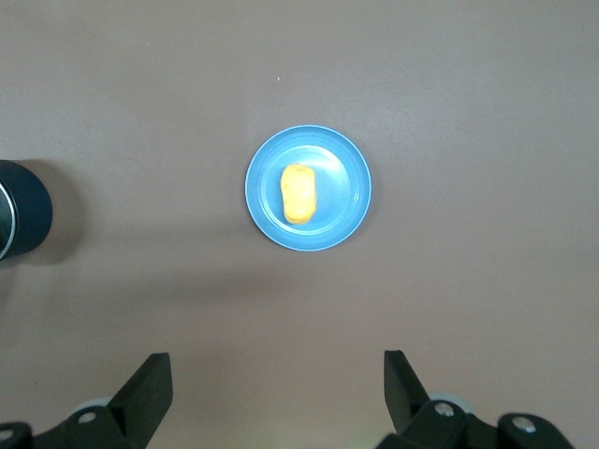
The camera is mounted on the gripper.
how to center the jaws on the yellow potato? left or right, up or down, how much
0.9cm right, 8.4cm up.
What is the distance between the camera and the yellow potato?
About 54.0cm.
